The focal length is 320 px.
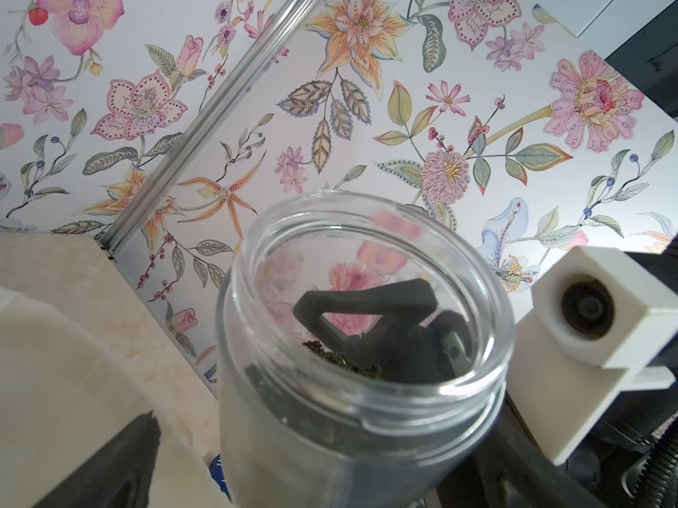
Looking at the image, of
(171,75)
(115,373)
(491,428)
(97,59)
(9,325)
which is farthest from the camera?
(171,75)

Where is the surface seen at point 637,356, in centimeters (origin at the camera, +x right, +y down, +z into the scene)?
(9.6, 3.1, 11.1)

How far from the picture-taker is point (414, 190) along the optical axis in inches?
25.82

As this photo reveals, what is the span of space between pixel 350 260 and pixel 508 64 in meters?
0.701

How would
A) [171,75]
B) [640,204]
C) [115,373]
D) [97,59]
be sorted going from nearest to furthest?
[115,373] < [97,59] < [171,75] < [640,204]

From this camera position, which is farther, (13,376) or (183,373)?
(183,373)

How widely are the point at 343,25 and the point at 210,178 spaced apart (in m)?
0.417

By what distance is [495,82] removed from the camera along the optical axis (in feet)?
2.064

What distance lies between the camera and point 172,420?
0.577 ft

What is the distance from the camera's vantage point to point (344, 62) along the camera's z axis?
26.32 inches

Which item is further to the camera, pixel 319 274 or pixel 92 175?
pixel 92 175

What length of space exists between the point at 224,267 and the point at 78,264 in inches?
10.81

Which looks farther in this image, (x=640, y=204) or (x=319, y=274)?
(x=640, y=204)

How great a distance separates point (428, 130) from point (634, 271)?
1.935 feet

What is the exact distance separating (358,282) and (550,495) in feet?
0.197

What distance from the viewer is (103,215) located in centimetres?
67.5

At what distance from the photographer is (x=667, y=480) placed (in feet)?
0.550

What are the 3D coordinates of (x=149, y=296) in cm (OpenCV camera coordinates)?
(-45.6, 9.6, 74.5)

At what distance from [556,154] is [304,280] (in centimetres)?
68.8

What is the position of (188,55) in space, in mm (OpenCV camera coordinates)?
(-273, -335, 562)

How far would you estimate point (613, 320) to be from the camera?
112mm

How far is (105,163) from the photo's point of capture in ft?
1.915

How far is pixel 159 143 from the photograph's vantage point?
655 mm
